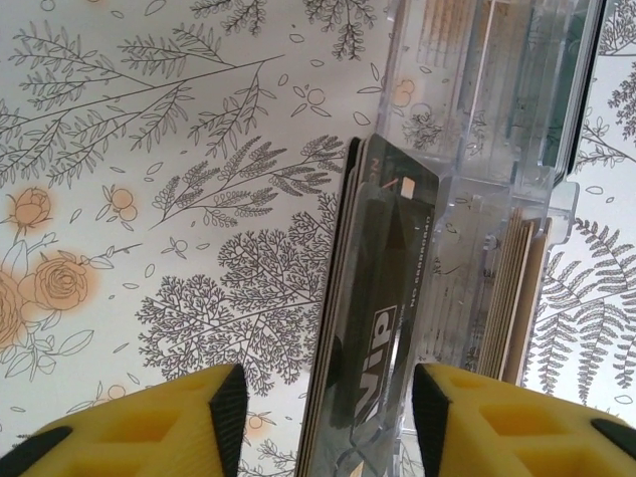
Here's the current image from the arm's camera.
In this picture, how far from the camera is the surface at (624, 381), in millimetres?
199mm, roughly.
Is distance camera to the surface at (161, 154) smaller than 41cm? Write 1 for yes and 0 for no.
1
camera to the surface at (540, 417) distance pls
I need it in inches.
Roughly 2.6in from the viewpoint.
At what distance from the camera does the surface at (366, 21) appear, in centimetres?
The depth is 18.7cm.
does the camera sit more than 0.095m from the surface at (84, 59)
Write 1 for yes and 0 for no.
1
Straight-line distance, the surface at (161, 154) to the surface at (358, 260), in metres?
approx 0.148m
